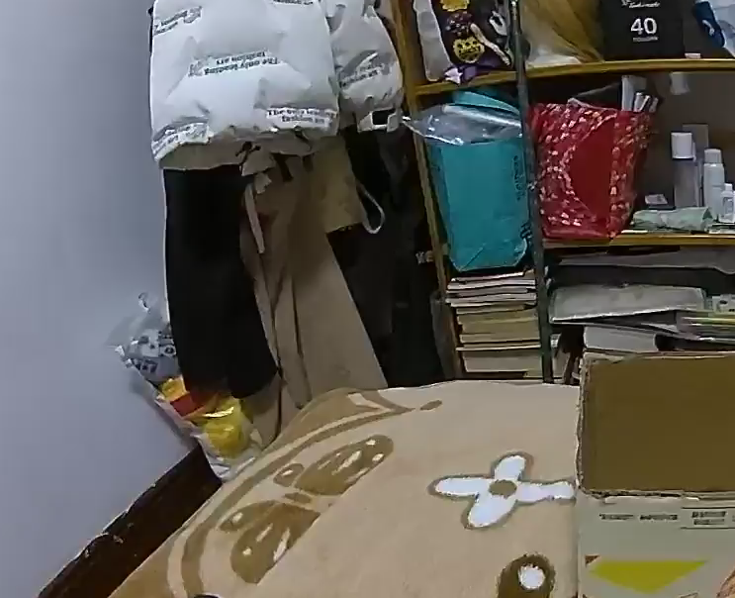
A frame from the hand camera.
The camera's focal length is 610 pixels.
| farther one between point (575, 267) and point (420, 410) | point (575, 267) |
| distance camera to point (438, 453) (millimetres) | 511 |
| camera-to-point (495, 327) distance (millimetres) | 1168 |
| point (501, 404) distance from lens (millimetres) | 579 |
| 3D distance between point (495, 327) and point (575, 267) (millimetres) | 200 |
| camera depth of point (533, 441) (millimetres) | 495 |
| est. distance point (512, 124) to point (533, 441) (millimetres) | 691 |
